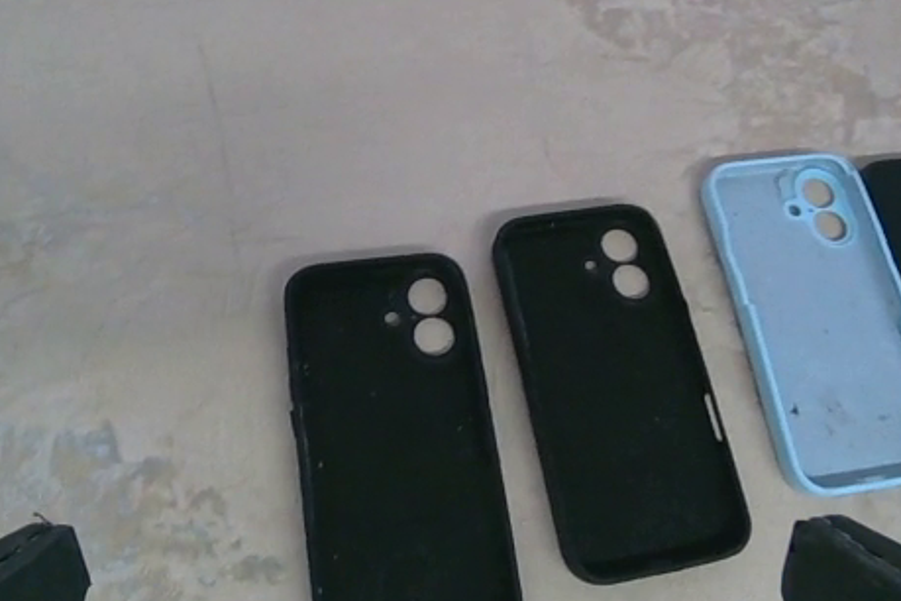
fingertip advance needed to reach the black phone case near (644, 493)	167 mm
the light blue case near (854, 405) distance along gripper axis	202 mm
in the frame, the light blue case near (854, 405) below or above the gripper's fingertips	above
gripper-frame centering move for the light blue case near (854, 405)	right 181 mm, down 112 mm
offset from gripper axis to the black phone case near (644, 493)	right 85 mm, down 131 mm
